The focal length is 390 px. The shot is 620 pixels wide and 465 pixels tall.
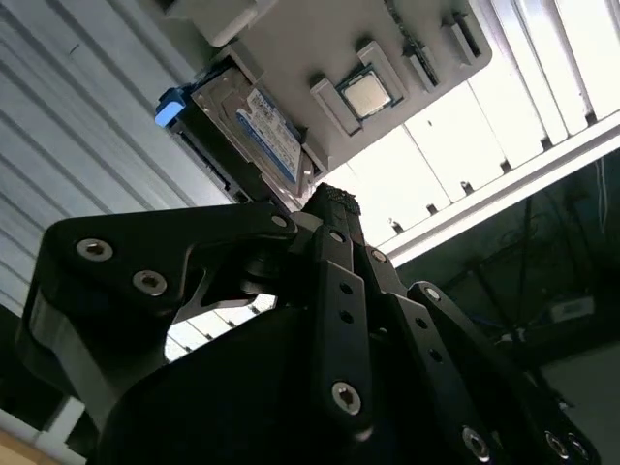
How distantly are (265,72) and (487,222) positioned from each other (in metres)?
1.21

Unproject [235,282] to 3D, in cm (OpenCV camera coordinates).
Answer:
(-2.0, 1.4, 10.6)

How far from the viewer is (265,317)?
0.275 feet

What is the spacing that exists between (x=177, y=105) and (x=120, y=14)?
19.4cm

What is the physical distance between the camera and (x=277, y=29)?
309mm

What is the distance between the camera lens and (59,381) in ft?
0.27

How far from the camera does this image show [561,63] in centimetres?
32.3

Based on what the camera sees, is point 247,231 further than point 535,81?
No

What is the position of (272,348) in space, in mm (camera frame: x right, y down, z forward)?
(-7, 23, 76)

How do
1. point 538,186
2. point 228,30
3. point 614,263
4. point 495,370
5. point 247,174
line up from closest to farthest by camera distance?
point 495,370 < point 228,30 < point 247,174 < point 538,186 < point 614,263

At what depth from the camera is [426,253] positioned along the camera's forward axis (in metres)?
1.40

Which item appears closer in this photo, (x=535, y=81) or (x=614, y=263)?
(x=535, y=81)

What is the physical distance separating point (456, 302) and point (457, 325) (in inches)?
59.25

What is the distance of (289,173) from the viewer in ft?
0.84

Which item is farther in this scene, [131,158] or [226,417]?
[131,158]

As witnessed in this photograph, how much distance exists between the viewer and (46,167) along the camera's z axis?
38.3 cm

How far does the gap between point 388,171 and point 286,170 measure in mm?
156

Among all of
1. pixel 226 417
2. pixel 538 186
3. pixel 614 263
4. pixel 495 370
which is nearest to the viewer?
pixel 226 417

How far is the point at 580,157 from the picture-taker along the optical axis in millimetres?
361

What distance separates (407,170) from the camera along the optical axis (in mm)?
376

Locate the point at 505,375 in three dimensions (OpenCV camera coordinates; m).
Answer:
(0.047, 0.035, 0.092)

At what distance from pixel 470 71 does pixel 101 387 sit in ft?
1.14

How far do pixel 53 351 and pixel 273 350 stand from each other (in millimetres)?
44
